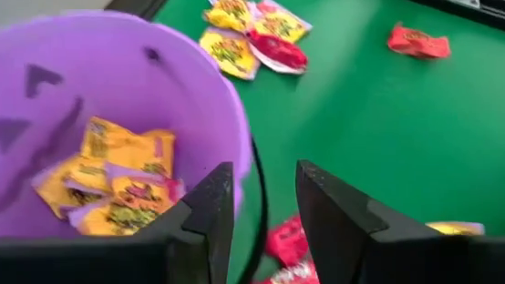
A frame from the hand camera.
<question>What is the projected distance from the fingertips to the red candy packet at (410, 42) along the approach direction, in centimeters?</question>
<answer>32.5 cm</answer>
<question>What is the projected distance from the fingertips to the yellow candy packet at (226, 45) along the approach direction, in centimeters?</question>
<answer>28.0 cm</answer>
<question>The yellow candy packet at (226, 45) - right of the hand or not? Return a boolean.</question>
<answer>false</answer>
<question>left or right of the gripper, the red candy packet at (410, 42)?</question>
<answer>right</answer>
